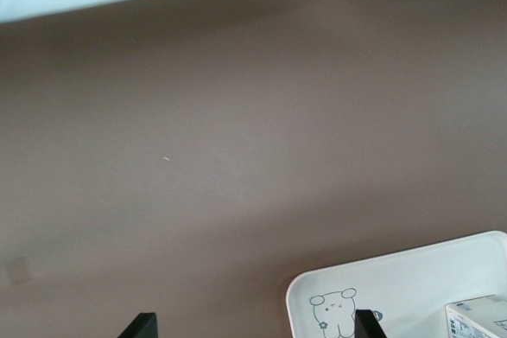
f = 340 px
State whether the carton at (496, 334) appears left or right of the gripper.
Right
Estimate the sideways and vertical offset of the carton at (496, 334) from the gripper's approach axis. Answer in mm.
242 mm to the right; 107 mm down
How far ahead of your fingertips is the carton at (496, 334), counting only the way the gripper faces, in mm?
183 mm
